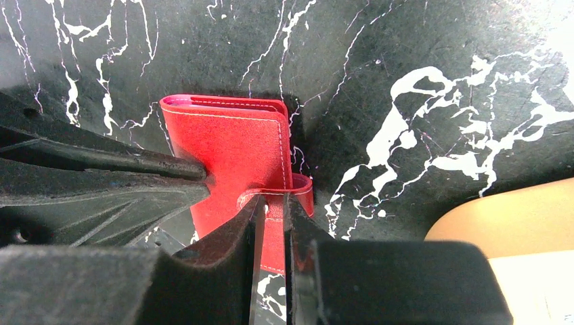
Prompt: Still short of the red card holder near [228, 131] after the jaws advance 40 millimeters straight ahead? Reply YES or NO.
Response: NO

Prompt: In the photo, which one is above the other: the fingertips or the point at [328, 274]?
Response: the fingertips

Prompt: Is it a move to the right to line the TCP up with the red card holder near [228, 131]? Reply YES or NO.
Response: NO

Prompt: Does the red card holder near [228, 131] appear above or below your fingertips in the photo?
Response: above

